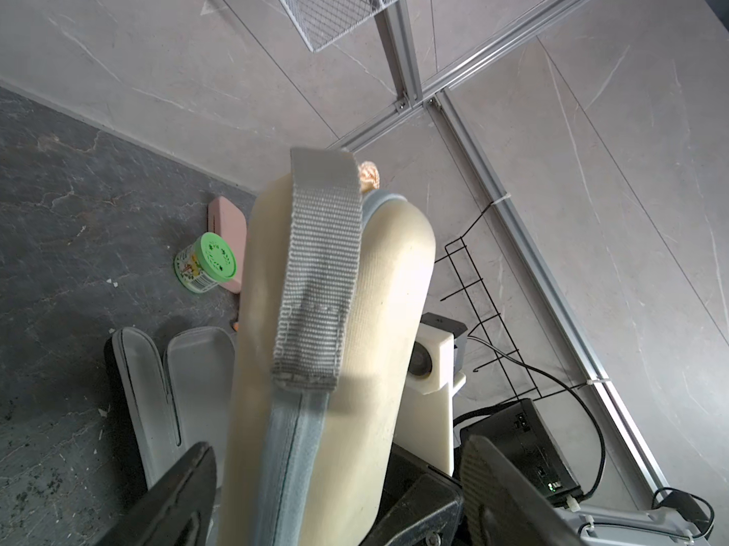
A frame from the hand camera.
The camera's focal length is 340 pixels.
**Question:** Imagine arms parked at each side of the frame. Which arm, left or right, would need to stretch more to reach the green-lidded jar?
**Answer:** Right

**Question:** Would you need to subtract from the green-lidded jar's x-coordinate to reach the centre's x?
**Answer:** No

